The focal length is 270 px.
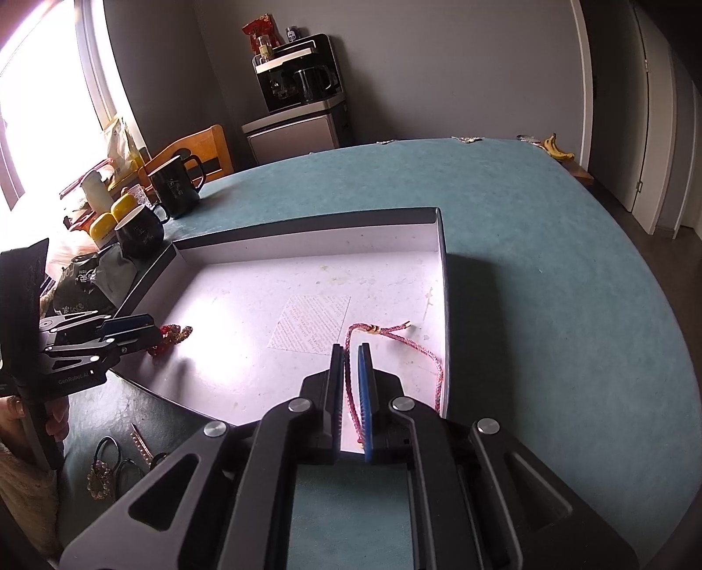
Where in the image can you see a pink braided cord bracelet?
(420, 348)

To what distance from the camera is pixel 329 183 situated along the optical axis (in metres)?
0.37

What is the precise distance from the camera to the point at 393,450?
0.06 metres

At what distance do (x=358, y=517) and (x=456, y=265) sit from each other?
0.18 metres

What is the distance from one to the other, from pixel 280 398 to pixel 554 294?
0.664 ft

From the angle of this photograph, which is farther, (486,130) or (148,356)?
(486,130)

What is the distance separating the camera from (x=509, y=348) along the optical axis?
140 mm

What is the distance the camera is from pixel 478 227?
8.92 inches

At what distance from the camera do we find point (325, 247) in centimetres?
23.6

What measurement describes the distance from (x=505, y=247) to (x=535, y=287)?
0.163ft

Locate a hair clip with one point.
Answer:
(119, 461)

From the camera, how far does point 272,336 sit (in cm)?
18.8

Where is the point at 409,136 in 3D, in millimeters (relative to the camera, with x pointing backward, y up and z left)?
(-1193, 769, -316)

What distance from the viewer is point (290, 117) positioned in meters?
0.92

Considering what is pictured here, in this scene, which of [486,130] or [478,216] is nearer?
[478,216]

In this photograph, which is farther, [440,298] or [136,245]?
[136,245]

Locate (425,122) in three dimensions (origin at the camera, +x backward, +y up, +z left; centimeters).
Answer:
(-111.5, 82.1, -38.8)

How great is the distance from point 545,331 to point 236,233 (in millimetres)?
273

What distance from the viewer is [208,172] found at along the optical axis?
712 mm
